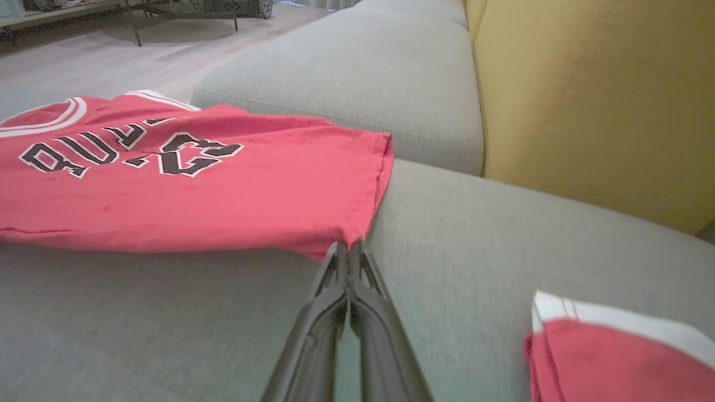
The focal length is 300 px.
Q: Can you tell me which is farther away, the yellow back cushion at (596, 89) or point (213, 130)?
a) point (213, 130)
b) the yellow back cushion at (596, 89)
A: b
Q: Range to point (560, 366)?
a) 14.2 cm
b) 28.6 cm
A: a
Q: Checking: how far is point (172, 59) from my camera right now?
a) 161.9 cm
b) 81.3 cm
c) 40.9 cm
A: a
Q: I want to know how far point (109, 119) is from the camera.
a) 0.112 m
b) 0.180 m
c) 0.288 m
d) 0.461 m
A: c
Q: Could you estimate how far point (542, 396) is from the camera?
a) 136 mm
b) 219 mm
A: a
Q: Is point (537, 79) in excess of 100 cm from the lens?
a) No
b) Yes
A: a
